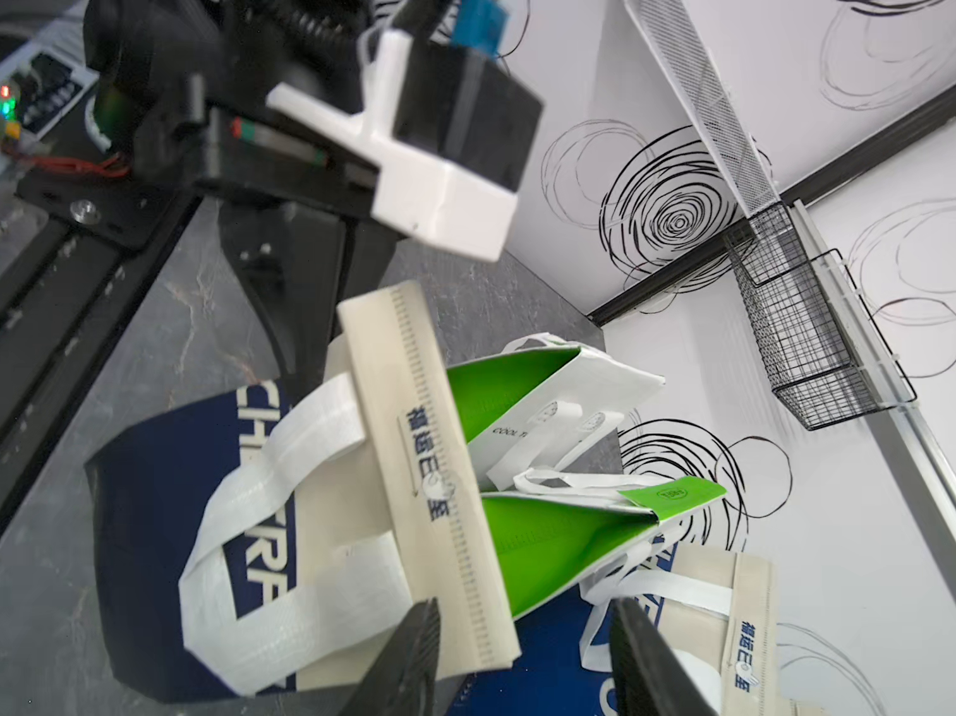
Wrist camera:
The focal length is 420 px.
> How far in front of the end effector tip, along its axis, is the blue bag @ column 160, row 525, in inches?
3.0 inches
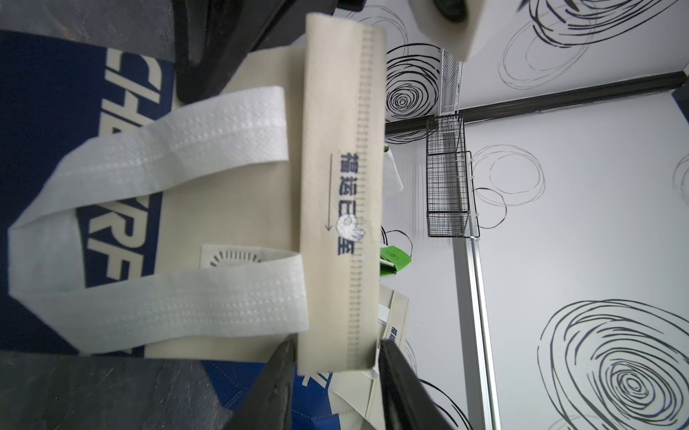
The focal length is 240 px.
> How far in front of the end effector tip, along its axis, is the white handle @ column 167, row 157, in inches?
1.0 inches
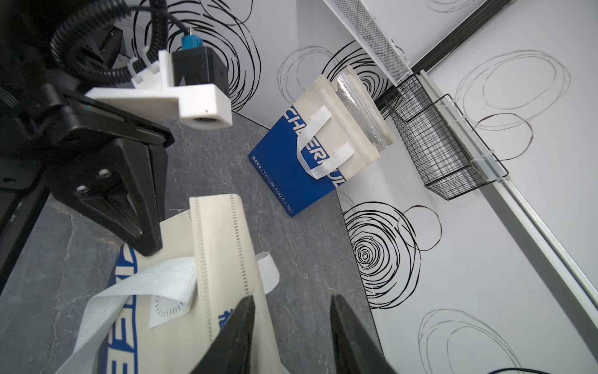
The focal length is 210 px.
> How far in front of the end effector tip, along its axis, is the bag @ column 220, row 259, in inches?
1.5 inches
